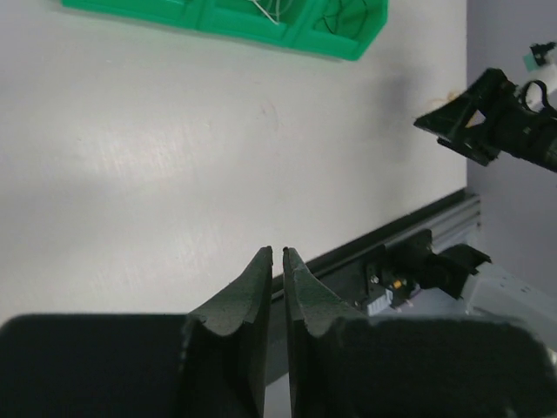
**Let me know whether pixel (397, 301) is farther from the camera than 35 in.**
nope

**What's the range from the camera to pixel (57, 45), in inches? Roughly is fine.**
12

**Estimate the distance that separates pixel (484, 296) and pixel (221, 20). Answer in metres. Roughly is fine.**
0.51

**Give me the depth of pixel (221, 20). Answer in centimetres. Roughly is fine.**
36

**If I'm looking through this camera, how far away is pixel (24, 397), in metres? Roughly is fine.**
0.03

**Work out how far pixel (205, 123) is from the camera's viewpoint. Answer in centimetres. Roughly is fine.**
41

